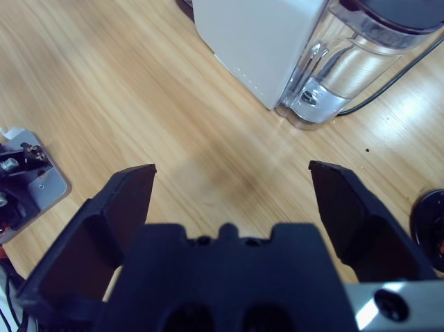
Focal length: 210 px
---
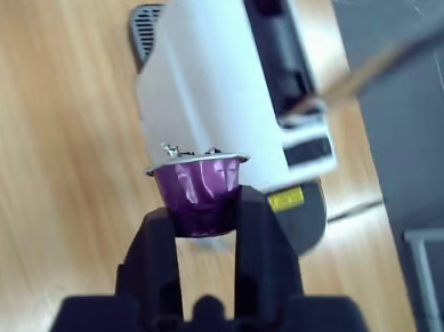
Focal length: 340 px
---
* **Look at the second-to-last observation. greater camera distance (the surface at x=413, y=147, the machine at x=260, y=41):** surface at x=413, y=147
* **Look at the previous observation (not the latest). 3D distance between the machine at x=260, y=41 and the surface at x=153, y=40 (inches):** 7.4
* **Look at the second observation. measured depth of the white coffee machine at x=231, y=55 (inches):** 11.3
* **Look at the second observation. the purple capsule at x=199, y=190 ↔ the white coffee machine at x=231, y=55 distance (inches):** 7.8
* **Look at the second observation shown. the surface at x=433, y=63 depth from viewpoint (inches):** 86.3
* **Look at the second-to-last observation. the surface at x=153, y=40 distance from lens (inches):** 12.4
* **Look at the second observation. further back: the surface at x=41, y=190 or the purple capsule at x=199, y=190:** surface at x=41, y=190
